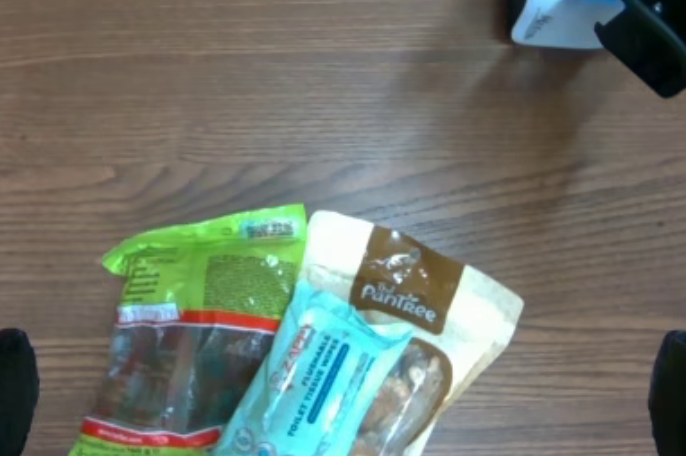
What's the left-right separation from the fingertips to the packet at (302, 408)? left by 1.9 centimeters
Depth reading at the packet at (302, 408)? 34.3 centimeters
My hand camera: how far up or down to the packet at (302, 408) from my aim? down by 21.1 centimeters
